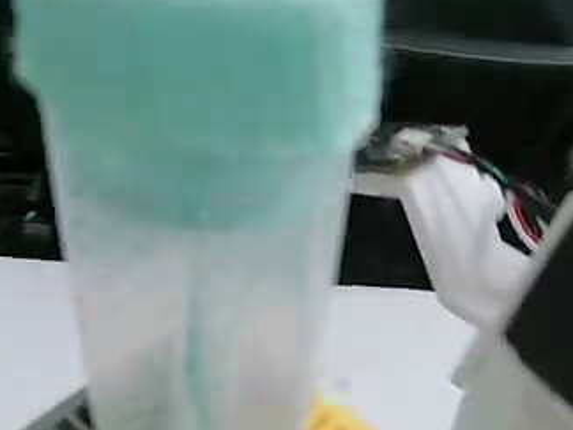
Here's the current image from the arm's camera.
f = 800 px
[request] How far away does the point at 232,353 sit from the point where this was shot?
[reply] 12.0 cm
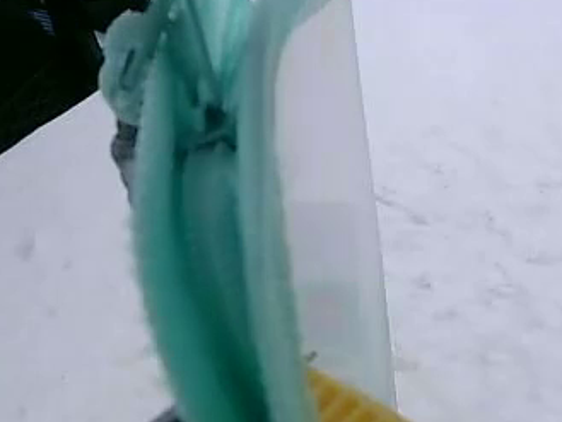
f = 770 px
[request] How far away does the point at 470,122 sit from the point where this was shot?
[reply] 43.4 cm
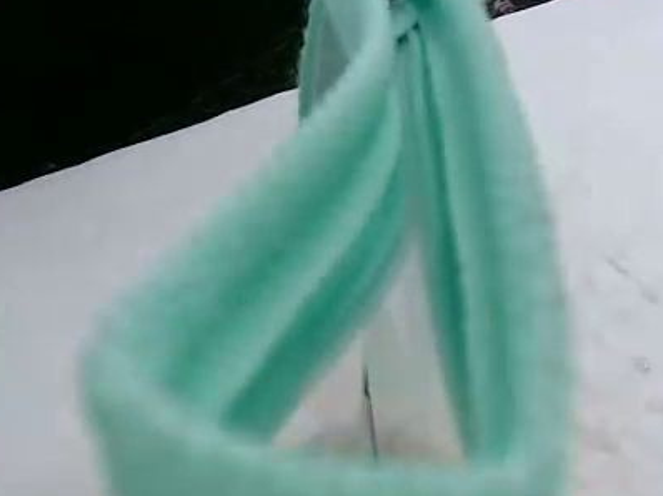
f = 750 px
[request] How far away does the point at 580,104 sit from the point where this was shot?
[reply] 47.9 cm
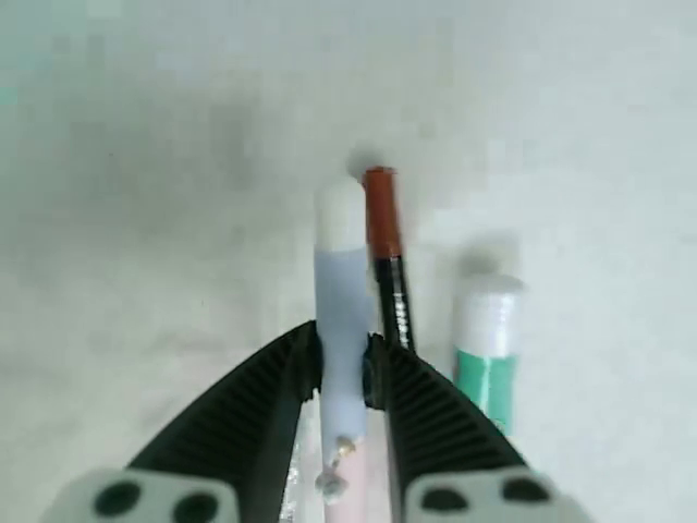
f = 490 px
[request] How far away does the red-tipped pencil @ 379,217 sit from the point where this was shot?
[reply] 14.0 cm
